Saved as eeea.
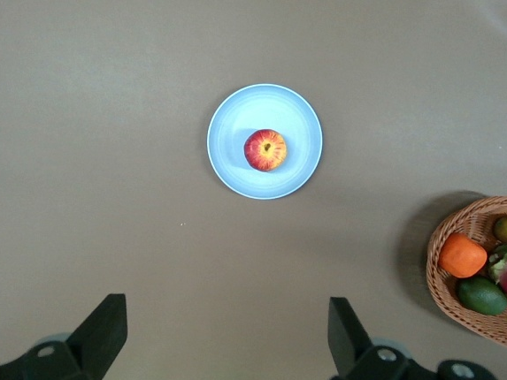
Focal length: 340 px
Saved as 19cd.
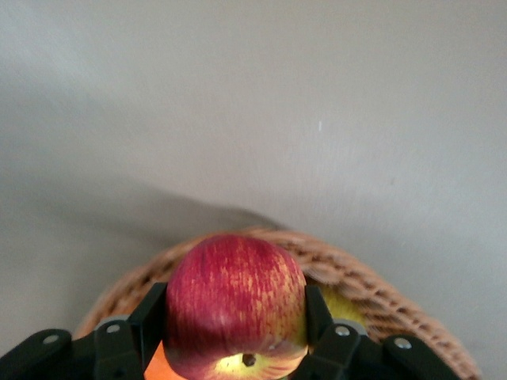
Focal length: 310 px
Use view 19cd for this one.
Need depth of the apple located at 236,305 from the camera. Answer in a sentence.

The estimated depth of the apple located at 236,305 from the camera is 11.8 cm.

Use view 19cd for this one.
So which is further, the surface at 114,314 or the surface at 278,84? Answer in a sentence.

Between the surface at 114,314 and the surface at 278,84, the greater distance from the camera belongs to the surface at 278,84.

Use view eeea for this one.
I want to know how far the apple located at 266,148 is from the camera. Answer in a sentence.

The image puts the apple located at 266,148 at a depth of 55.3 cm.

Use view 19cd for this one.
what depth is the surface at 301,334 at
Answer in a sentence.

From the look of it, the surface at 301,334 is 12.7 cm from the camera.

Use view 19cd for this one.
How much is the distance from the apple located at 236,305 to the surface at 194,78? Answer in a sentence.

The distance from the apple located at 236,305 to the surface at 194,78 is 17.7 cm.

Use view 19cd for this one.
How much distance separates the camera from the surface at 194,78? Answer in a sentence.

The surface at 194,78 has a depth from the camera of 23.2 cm.

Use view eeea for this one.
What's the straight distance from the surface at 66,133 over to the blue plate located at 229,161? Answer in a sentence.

As the crow flies, the surface at 66,133 to the blue plate located at 229,161 is 29.7 cm.

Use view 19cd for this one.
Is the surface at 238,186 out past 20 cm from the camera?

yep

